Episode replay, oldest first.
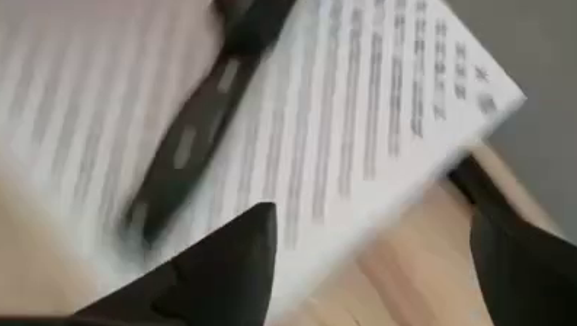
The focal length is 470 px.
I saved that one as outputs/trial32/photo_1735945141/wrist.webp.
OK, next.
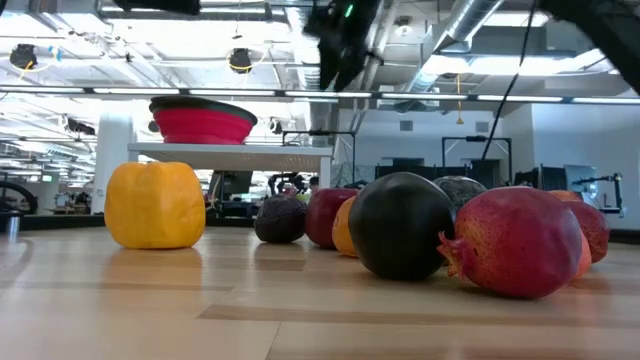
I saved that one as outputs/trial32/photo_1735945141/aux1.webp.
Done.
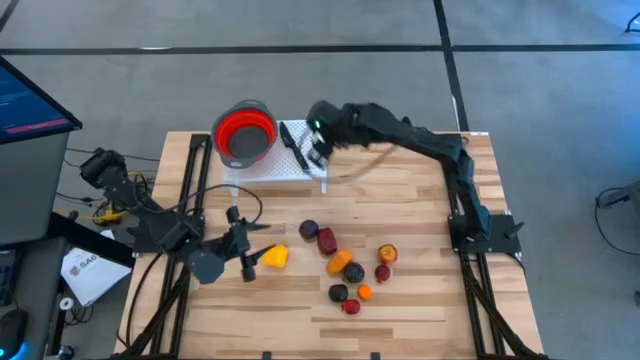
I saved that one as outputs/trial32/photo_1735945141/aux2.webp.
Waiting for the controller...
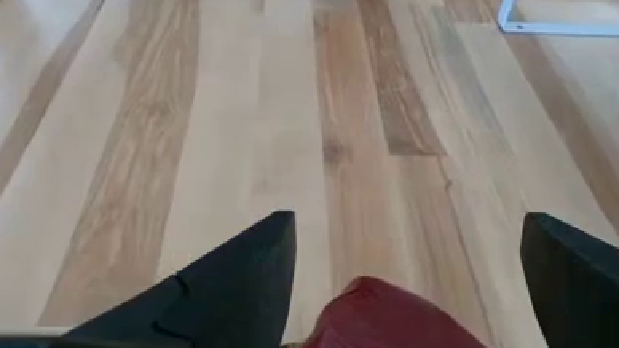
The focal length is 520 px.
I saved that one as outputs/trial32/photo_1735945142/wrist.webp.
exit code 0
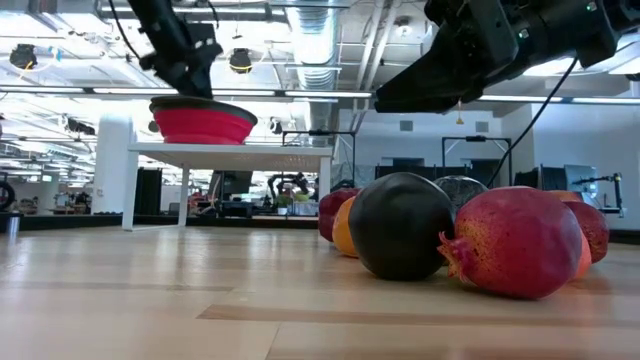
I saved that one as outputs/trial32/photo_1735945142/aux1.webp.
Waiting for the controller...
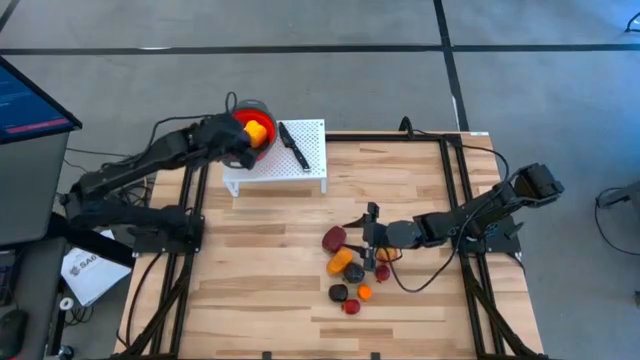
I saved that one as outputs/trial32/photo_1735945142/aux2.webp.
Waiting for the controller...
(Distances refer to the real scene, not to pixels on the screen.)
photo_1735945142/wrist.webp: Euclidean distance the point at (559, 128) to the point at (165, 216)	0.278 m.
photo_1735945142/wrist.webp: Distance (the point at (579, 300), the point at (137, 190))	0.266 m.
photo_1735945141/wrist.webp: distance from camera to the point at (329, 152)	0.221 m.
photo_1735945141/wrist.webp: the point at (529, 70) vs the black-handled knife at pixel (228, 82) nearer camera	The black-handled knife at pixel (228, 82).
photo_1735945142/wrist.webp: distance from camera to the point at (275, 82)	0.386 m.
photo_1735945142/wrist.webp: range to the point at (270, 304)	0.089 m.
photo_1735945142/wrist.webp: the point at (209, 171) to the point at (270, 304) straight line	0.238 m.
